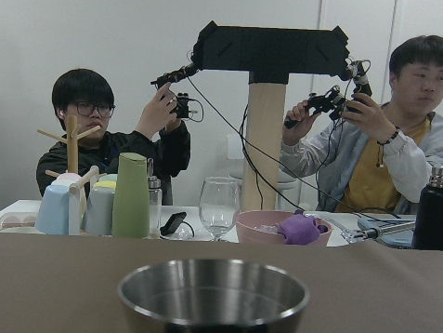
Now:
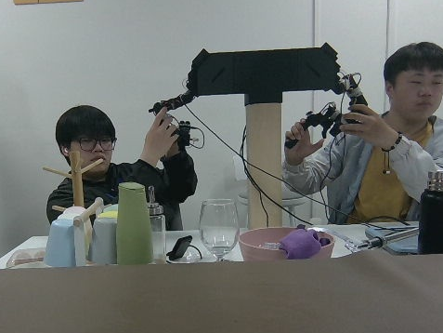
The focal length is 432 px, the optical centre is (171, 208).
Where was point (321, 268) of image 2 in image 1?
[322, 256]
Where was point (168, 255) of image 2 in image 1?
[161, 230]
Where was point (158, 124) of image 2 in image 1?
[159, 98]
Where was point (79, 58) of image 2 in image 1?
[77, 18]
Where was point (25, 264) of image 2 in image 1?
[14, 228]
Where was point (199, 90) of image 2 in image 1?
[203, 64]
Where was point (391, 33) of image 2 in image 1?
[397, 24]
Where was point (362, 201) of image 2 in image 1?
[352, 190]
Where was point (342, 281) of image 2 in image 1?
[342, 270]
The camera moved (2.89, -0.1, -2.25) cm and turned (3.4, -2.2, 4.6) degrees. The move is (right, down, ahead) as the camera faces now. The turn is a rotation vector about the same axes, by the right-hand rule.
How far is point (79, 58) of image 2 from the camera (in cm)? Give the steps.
Match in image 1: (77, 18)
Lens distortion: small
Without the rotation = (77, 18) rotated by (-3.4, 2.2, -4.6) degrees = (83, 56)
Parallax in x = 83 − 79 = 4 px, too small to triangulate
Depth ≈ 249.5 cm
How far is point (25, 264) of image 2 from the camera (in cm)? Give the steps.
Match in image 1: (14, 228)
Lens distortion: small
Without the rotation = (14, 228) rotated by (-3.4, 2.2, -4.6) degrees = (35, 265)
Parallax in x = 35 − 25 = 10 px
Pixels from centre = 35 − 171 = -136 px
Depth = (focal length × move right − pixels from centre × move ahead) ÷ parallax = (432 × 2.89 − (-136) × (-2.25)) ÷ 10 = (1248.48 − 306) ÷ 10 = 942.48 ÷ 10 = 94.2 cm
